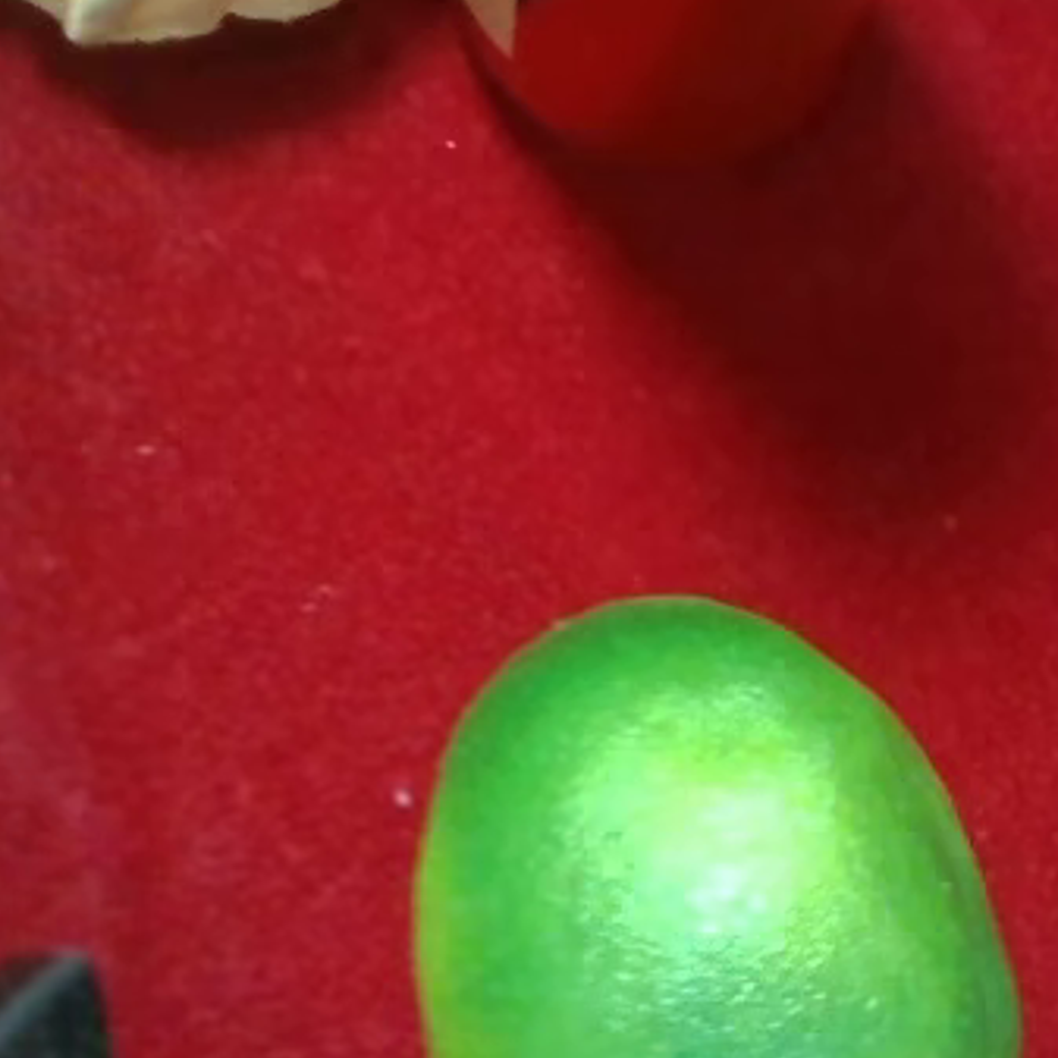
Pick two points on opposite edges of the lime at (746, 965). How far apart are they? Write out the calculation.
Real size ≈ 6.2 cm
Edge pixels: (419, 965), (1009, 965)
Size in the image = 1009 - 419 = 590 px
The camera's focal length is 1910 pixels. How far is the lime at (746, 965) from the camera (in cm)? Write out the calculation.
Distance from the camera = focal length * real size / size in the image = 1910 * 6.2 / 590 = 20.1 cm
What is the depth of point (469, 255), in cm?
26.0
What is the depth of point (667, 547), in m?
0.256
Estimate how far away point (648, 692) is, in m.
0.200
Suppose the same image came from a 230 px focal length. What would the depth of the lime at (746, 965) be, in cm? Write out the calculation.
Distance from the camera = focal length * real size / size in the image = 230 * 6.2 / 590 = 2.4 cm
